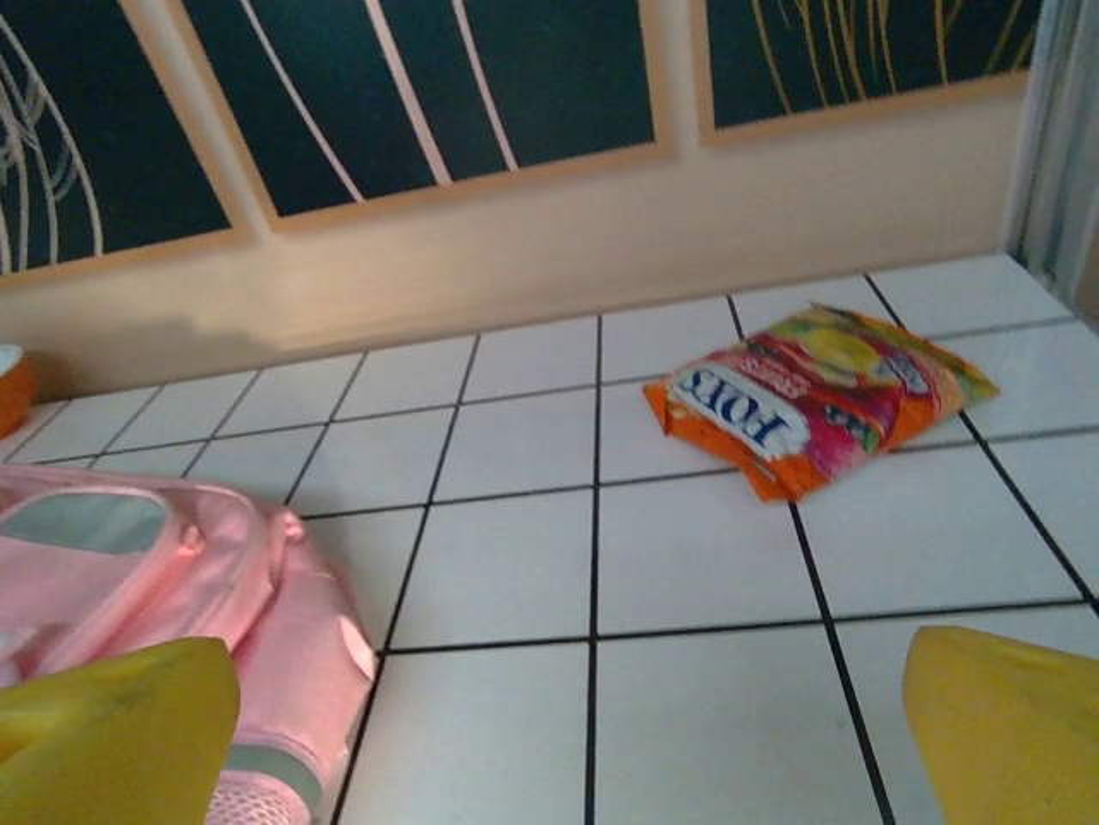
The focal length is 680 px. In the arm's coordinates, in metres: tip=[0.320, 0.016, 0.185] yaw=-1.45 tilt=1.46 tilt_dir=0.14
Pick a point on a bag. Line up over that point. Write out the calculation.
Bag: at (115, 562)
Going straight down, the gripper lands: below the image
Offset right in the image ≈ -0.221 m
Offset up in the image ≈ 0.159 m
Image right, in the arm's axes = (cos(yaw), sin(yaw)) = (cos(-1.45), sin(-1.45)) = (0.121, -0.993)
Image up, in the arm's axes = (-sin(yaw), cos(yaw)) = (0.993, 0.121)
Move = offset right × image right + offset up × image up = -0.221 × (0.121, -0.993) + 0.159 × (0.993, 0.121) = (0.131, 0.239) m
Target = tip + move = (0.320, 0.016) + (0.131, 0.239) = (0.451, 0.255) m
Distance to move = √(0.131² + 0.239²) = 0.273 m
Lined up to begin with (within 0.02 m)? 0.273 ≥ 0.02, so no
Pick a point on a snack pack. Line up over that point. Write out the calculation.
Snack pack: at (830, 387)
Going straight down, the gripper lands: below the image
Offset right in the image ≈ 0.121 m
Offset up in the image ≈ 0.246 m
Image right, in the arm's axes = (cos(yaw), sin(yaw)) = (cos(-1.45), sin(-1.45)) = (0.121, -0.993)
Image up, in the arm's axes = (-sin(yaw), cos(yaw)) = (0.993, 0.121)
Move = offset right × image right + offset up × image up = 0.121 × (0.121, -0.993) + 0.246 × (0.993, 0.121) = (0.259, -0.090) m
Target = tip + move = (0.320, 0.016) + (0.259, -0.090) = (0.579, -0.074) m
Distance to move = √(0.259² + (-0.090)²) = 0.274 m
Lined up to begin with (within 0.02 m)? 0.274 ≥ 0.02, so no
